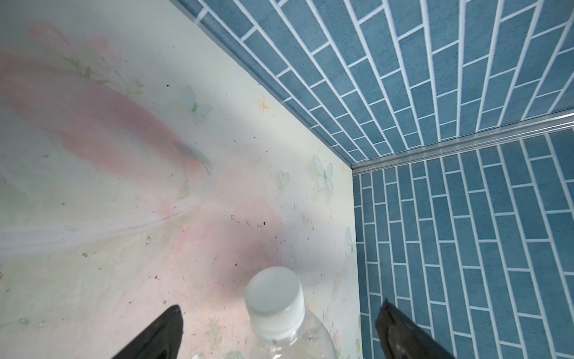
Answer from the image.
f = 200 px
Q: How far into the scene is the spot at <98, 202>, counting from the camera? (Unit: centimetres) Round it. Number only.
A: 17
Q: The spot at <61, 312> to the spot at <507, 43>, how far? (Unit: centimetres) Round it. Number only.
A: 65
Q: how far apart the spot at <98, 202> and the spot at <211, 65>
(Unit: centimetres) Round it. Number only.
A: 23
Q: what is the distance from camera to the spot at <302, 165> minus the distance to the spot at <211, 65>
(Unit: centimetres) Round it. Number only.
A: 16
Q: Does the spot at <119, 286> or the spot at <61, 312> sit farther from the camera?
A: spot at <119, 286>
